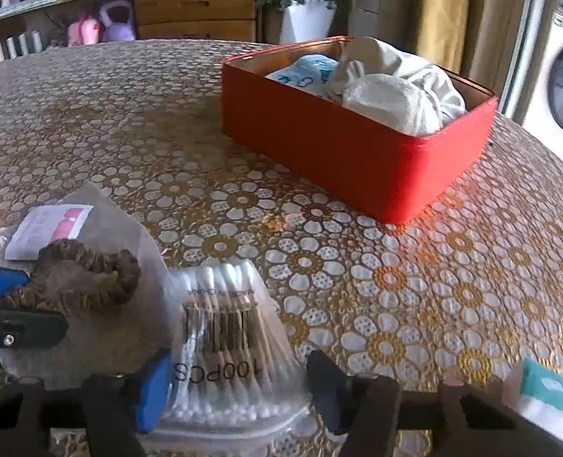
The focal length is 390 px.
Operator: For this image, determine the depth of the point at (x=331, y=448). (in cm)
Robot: 14.1
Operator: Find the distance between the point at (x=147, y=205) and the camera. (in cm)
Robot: 25.3
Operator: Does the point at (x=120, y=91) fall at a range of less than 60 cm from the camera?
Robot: Yes
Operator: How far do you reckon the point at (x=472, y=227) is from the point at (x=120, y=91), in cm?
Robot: 38.8
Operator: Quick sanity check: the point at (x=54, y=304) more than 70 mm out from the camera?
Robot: Yes
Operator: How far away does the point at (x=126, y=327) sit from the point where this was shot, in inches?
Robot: 6.6
